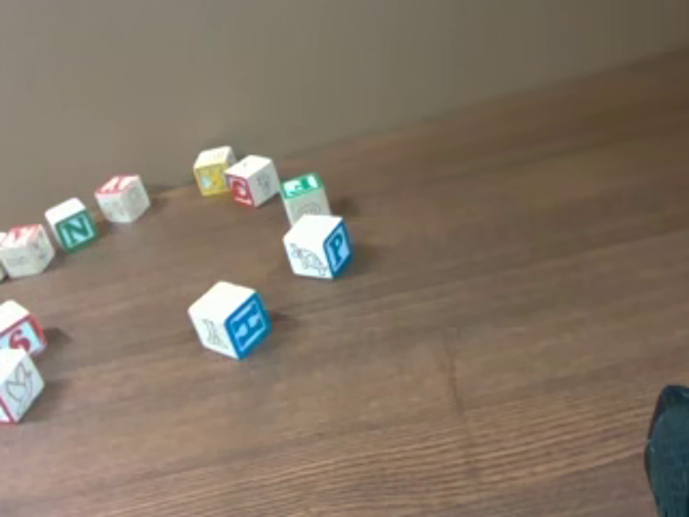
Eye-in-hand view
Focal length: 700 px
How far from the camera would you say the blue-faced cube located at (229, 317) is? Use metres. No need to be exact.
0.39
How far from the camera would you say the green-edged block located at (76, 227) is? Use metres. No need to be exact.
0.58
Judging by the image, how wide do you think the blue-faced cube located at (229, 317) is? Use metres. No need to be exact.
0.04
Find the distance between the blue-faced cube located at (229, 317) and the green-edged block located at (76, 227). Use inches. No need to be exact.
10
